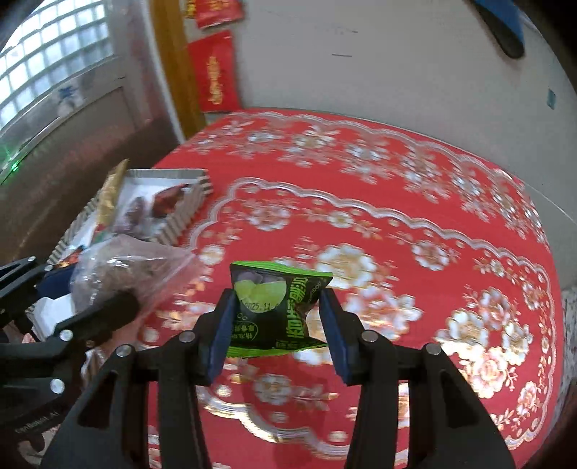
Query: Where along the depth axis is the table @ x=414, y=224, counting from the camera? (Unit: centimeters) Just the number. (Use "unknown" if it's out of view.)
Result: 24.1
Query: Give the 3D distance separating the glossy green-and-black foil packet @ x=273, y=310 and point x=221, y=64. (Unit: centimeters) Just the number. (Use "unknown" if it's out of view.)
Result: 65.6
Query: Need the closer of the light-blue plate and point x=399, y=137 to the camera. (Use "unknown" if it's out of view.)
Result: unknown
